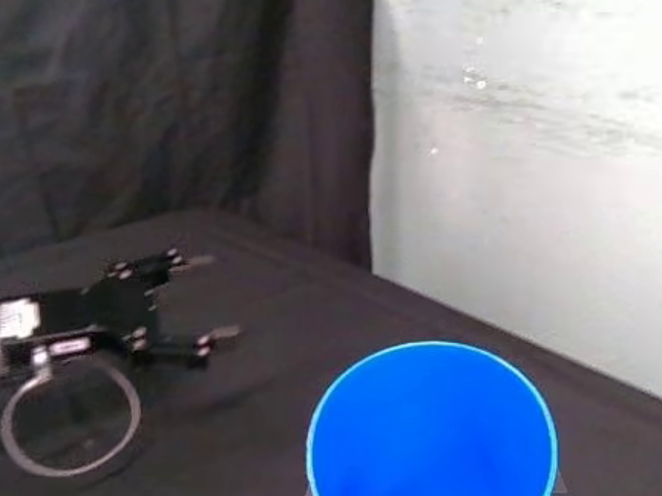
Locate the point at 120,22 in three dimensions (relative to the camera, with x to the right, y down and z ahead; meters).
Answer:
(-0.254, -0.274, 0.785)

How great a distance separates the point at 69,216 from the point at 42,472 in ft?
1.660

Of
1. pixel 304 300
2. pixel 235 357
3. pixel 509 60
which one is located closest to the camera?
pixel 235 357

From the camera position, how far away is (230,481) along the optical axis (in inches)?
16.83

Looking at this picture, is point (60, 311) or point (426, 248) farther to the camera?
point (426, 248)

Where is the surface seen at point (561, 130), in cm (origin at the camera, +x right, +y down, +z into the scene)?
(29.7, -15.1, 76.1)

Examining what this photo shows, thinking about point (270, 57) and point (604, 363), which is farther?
point (270, 57)

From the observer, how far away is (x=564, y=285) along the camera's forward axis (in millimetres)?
824

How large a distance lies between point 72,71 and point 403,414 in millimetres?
739

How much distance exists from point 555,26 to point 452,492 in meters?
0.687

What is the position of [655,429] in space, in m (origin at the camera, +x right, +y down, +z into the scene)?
(0.255, 0.143, 0.442)

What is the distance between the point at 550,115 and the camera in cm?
76.8

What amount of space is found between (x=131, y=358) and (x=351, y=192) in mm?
571

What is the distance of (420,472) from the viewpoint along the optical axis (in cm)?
18.2

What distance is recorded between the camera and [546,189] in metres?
0.803

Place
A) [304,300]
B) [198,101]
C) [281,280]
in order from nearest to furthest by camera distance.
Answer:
[304,300] < [281,280] < [198,101]

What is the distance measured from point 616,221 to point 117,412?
60.7 cm

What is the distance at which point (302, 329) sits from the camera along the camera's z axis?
61.2 centimetres

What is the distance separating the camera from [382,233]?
1097 mm

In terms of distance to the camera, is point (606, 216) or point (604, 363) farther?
point (604, 363)

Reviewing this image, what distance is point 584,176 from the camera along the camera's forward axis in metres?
0.753

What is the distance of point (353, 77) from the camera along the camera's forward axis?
2.918 feet

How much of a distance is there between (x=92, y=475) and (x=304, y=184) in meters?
0.635
